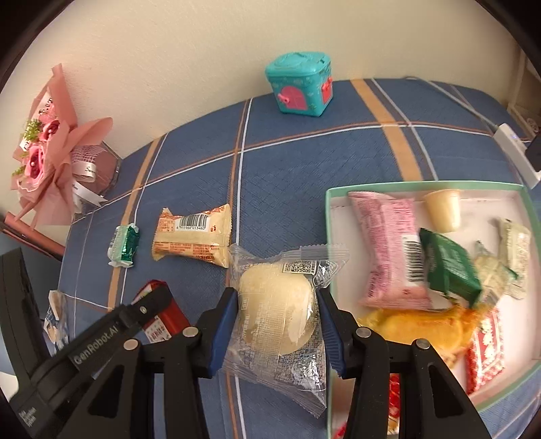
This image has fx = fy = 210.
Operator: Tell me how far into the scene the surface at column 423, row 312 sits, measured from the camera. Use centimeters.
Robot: Around 11.8 cm.
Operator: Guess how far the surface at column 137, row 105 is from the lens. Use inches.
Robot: Around 11.7 in.
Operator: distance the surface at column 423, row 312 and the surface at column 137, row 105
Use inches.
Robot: Around 21.4 in.
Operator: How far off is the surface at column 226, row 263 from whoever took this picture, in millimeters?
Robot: Around 209 mm.
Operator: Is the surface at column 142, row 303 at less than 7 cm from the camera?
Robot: No.
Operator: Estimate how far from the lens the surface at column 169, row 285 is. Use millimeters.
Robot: Around 225 mm.
